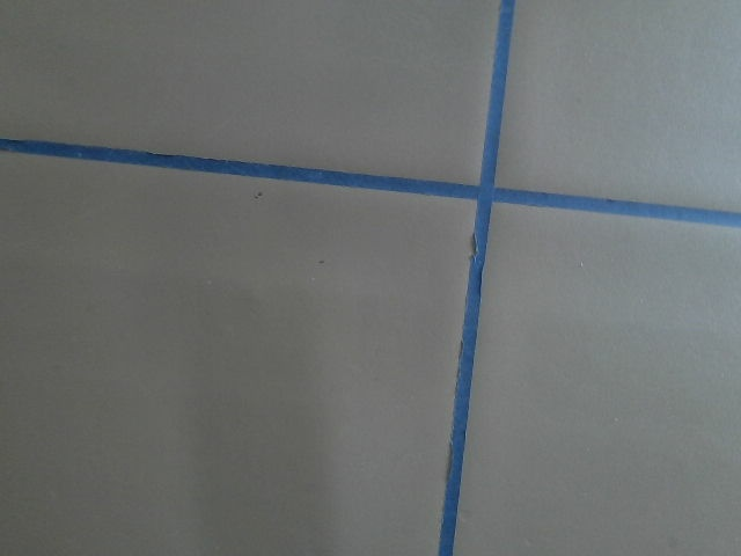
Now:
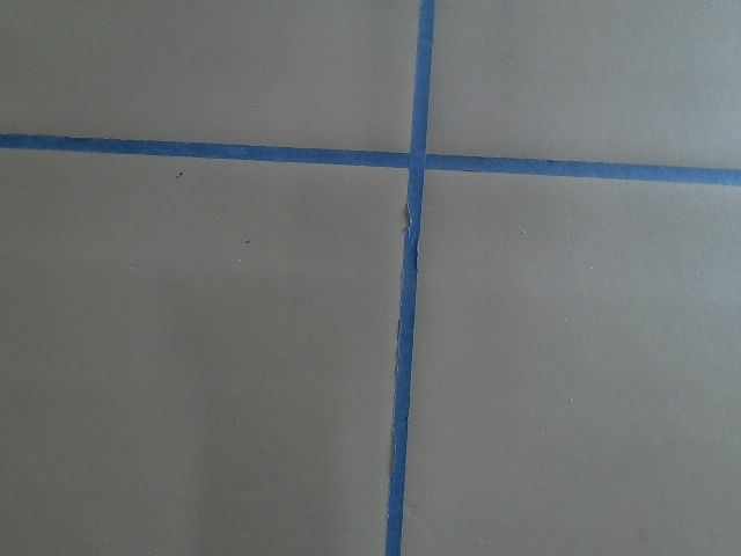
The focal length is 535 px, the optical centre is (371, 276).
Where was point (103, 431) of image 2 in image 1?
[178, 435]
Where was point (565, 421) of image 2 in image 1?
[608, 439]
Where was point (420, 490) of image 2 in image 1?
[473, 498]
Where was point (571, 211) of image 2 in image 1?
[625, 248]
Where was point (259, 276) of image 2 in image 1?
[332, 295]
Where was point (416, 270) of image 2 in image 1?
[479, 296]
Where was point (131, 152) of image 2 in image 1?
[212, 170]
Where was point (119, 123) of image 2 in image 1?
[201, 142]
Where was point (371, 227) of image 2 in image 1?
[439, 254]
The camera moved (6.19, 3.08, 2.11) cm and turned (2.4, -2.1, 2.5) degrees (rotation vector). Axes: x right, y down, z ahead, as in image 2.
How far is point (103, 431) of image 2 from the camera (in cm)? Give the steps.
Match in image 1: (178, 435)
Lens distortion: small
With the camera's turn undone = (178, 435) rotated by (-2.4, 2.1, -2.5) degrees = (205, 465)
Shift in x = 205 - 103 = 102 px
Pixels from centre = 205 - 371 = -166 px
Depth = (focal length × move right - pixels from centre × move ahead) / shift = (535 × 6.19 - (-166) × 2.11) / 102 = (3311.65 - (-350.26)) / 102 = 3661.91 / 102 = 35.9 cm
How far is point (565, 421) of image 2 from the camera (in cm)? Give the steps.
Match in image 1: (608, 439)
Lens distortion: small
With the camera's turn undone = (608, 439) rotated by (-2.4, 2.1, -2.5) degrees = (643, 456)
Shift in x = 643 - 565 = 78 px
Pixels from centre = 643 - 371 = 272 px
Depth = (focal length × move right - pixels from centre × move ahead) / shift = (535 × 6.19 - 272 × 2.11) / 78 = (3311.65 - 573.92) / 78 = 2737.73 / 78 = 35.1 cm
